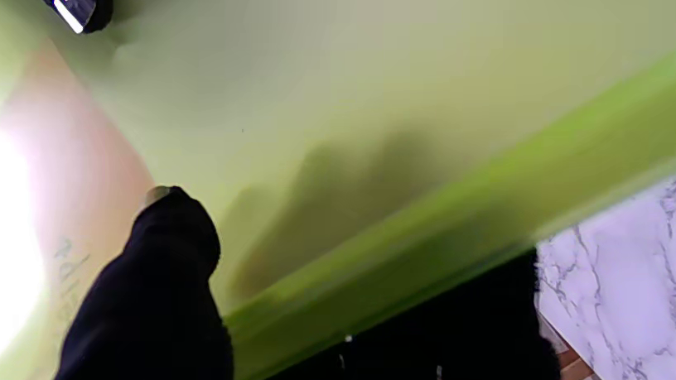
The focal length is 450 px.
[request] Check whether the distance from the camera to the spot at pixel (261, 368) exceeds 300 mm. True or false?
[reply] False
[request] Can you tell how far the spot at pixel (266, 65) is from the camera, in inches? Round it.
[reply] About 6 in
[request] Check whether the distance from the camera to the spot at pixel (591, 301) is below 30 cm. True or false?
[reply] False
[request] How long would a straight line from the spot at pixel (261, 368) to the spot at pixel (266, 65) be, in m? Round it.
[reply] About 0.09 m
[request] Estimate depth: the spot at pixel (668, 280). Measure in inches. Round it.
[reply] About 12 in
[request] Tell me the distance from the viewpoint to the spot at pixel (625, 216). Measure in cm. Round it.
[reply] About 31 cm
